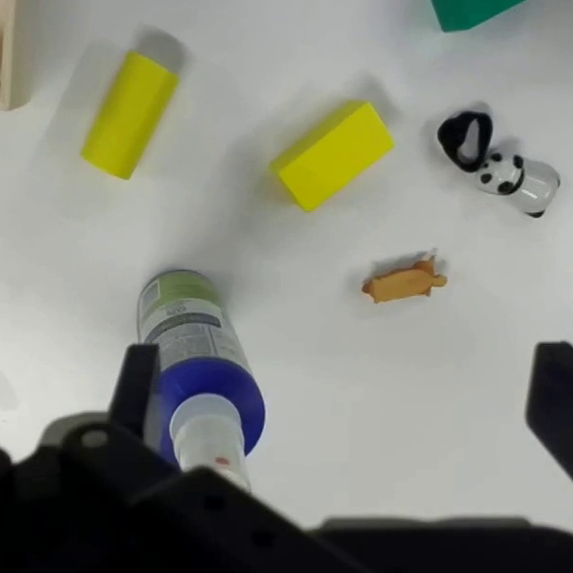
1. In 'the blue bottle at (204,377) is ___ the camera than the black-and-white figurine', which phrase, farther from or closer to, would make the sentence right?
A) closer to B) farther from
A
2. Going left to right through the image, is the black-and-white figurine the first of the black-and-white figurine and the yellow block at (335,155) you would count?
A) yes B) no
B
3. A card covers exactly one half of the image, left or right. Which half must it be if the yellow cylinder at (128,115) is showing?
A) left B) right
B
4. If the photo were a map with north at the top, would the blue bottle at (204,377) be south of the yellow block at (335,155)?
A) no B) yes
B
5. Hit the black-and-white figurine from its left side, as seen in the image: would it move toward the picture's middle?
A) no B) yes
A
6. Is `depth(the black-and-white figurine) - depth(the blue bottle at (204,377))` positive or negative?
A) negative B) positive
B
